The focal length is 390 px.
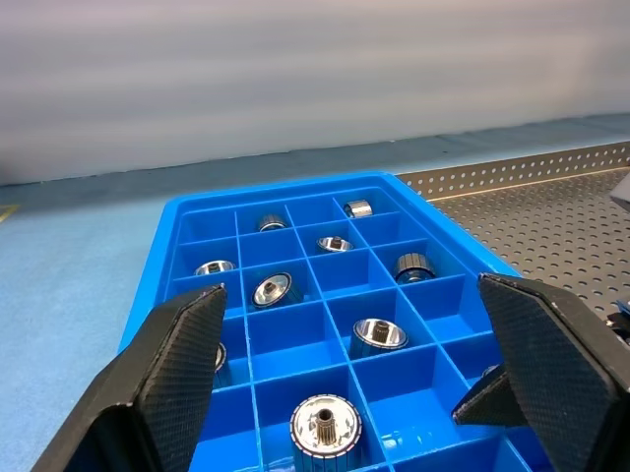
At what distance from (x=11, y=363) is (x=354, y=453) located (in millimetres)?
252

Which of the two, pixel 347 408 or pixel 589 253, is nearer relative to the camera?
pixel 347 408

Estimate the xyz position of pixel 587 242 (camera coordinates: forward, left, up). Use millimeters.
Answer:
(365, -255, -3)

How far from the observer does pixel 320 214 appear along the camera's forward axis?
386mm

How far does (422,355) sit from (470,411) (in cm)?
4.3

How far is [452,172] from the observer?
0.47 meters

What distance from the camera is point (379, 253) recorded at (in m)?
0.31

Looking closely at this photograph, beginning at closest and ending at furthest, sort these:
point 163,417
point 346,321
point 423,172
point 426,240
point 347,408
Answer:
point 163,417 < point 347,408 < point 346,321 < point 426,240 < point 423,172

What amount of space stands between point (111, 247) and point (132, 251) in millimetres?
30

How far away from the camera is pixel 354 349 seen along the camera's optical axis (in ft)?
0.75

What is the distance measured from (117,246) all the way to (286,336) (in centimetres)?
25.2

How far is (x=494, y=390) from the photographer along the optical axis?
165 millimetres

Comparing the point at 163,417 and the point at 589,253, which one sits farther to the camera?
the point at 589,253

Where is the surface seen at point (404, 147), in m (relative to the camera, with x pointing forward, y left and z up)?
(0.654, -0.143, 0.158)

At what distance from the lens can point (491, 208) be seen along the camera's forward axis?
439 millimetres

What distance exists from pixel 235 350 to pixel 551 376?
205mm

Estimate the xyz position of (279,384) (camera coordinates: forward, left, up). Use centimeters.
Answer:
(19.4, 2.1, -7.4)

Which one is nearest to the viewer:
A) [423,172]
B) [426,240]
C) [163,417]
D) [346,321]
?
[163,417]

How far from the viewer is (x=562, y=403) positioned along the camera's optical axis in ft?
0.22

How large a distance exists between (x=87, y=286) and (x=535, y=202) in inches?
19.00

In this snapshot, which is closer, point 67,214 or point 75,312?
point 75,312

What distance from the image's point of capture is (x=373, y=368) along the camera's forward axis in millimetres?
206

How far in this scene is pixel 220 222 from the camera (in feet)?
1.20
